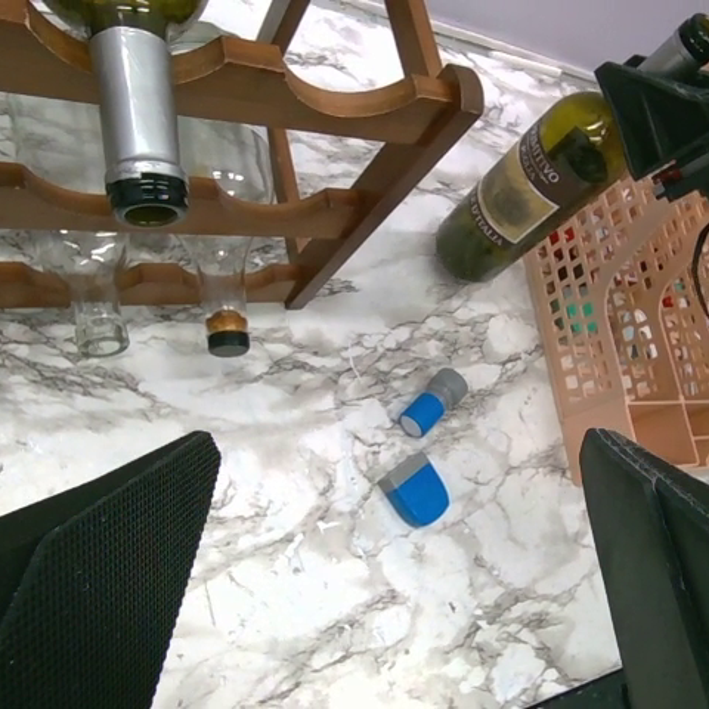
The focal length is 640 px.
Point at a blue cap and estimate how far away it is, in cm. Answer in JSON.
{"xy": [411, 486], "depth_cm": 51.8}
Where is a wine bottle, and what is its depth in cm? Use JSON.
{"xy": [563, 161], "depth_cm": 48.2}
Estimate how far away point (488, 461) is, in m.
0.593
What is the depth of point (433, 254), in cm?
64.0
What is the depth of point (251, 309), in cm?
51.9
